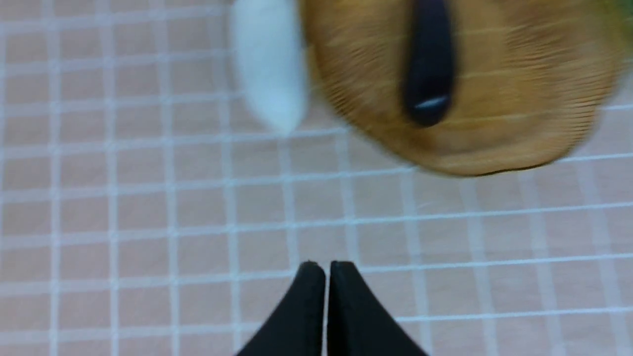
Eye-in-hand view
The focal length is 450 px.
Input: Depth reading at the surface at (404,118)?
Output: The camera depth at the surface at (404,118) is 14.1 inches.
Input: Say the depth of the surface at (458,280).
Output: The camera sees the surface at (458,280) at a depth of 13.4 inches.
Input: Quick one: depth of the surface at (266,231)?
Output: The distance from the camera to the surface at (266,231) is 13.9 inches.
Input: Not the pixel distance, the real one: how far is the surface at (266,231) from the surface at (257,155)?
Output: The actual distance between the surface at (266,231) and the surface at (257,155) is close to 2.4 inches.
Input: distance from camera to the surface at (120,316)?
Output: Seen from the camera, the surface at (120,316) lies at a depth of 13.6 inches.
